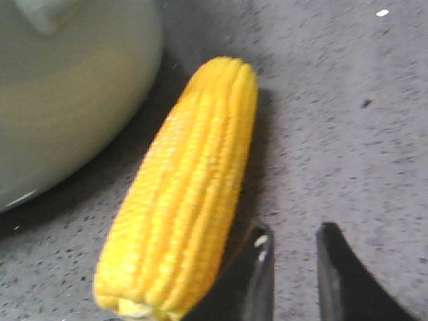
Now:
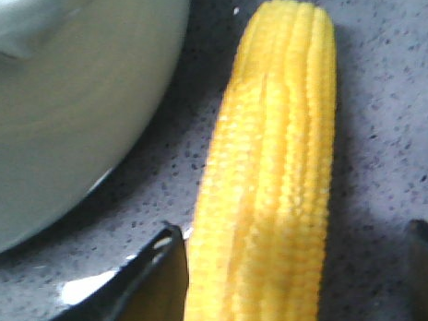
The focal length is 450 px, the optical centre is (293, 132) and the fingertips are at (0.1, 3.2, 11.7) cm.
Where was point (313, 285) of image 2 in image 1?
[220, 225]
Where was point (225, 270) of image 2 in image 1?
[151, 196]
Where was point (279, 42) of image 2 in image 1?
[214, 75]
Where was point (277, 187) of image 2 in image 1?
[199, 150]
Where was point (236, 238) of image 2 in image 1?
[163, 177]
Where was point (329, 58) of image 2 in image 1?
[250, 90]
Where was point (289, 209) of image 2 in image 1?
[206, 164]
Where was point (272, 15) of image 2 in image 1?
[212, 63]
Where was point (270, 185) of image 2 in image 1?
[194, 148]
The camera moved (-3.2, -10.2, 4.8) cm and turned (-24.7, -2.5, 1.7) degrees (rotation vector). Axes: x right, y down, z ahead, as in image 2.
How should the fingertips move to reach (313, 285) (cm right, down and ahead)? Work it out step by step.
Match in image 1: (220, 225)
Lens distortion: small
Corrected for the turn = (220, 225) rotated by (24.7, 2.5, -1.7) degrees = (240, 30)
Parallax in y = 30 − 285 = -255 px
Pixels from centre = 30 − 132 = -102 px
Depth = (focal length × move down − pixels from centre × move ahead) ÷ parallax = (450 × (-10.2) − (-102) × 4.8) ÷ (-255) = (-4590 − (-489.6)) ÷ (-255) = -4100.4 ÷ (-255) = 16.1 cm
Right of the camera = (x − centre x) × depth ÷ focal length = (313 − 293) × 16.1 ÷ 450 = 0.7 cm
Down from the camera = (y − centre y) × depth ÷ focal length = (285 − 132) × 16.1 ÷ 450 = 5.5 cm
From the fingertips = (right, down, depth) − fingertips = (0.7, 5.5, 16.1) − (0.1, 3.2, 11.7) = (0.6, 2.3, 4.4) cm
Would closing now pinch that exact spot? no
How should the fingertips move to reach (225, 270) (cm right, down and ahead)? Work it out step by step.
Match in image 1: (151, 196)
Lens distortion: small
Corrected for the turn = (151, 196) rotated by (24.7, 2.5, -1.7) degrees = (168, 2)
Parallax in y = 2 − 270 = -268 px
Pixels from centre = 2 − 132 = -130 px
Depth = (focal length × move down − pixels from centre × move ahead) ÷ parallax = (450 × (-10.2) − (-130) × 4.8) ÷ (-268) = (-4590 − (-624)) ÷ (-268) = -3966 ÷ (-268) = 14.8 cm
Right of the camera = (x − centre x) × depth ÷ focal length = (225 − 293) × 14.8 ÷ 450 = -2.2 cm
Down from the camera = (y − centre y) × depth ÷ focal length = (270 − 132) × 14.8 ÷ 450 = 4.5 cm
From the fingertips = (right, down, depth) − fingertips = (-2.2, 4.5, 14.8) − (0.1, 3.2, 11.7) = (-2.3, 1.3, 3.1) cm
Would closing now pinch that exact spot? no
